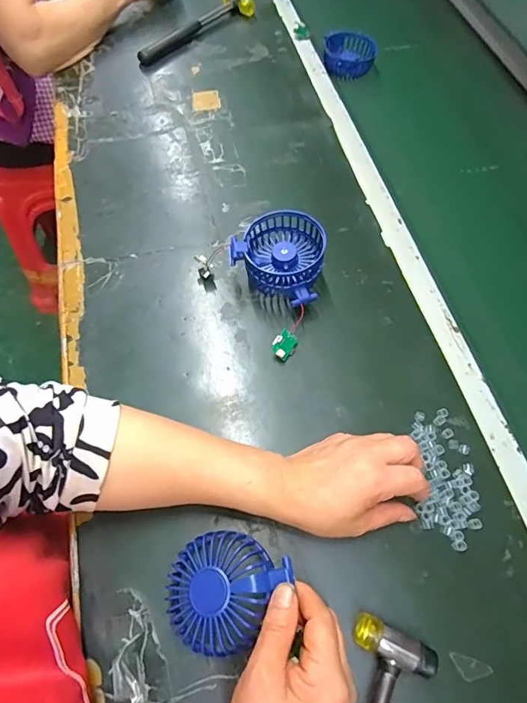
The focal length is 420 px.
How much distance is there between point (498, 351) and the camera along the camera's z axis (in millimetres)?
796

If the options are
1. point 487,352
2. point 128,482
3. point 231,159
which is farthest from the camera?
point 487,352

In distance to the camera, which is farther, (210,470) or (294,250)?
(294,250)

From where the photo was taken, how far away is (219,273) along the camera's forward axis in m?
0.508

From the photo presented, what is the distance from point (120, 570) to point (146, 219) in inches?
15.95

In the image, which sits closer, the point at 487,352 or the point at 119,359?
the point at 119,359

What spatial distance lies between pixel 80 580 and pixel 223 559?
0.436 ft

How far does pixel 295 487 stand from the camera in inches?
13.50

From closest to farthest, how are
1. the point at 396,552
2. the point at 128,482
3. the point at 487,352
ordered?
the point at 128,482, the point at 396,552, the point at 487,352

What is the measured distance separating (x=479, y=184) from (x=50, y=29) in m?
0.712

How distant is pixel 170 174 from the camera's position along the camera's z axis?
1.897 ft

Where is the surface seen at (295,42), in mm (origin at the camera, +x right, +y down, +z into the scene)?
(54, -514, 721)

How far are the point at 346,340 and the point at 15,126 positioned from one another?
0.751m

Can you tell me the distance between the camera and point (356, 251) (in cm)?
52.4

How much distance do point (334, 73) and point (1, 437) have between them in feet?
2.577

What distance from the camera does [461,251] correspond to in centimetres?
78.9

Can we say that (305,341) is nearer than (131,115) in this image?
Yes

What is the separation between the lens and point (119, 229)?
53.5cm

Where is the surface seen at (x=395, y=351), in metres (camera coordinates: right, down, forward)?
(0.146, 0.000, 0.470)

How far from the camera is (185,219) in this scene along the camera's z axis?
1.798 ft

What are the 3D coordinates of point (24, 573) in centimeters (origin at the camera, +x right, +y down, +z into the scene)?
(-16.9, 15.7, 29.0)

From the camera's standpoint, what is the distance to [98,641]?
1.087ft

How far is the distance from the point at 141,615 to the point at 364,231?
0.479m
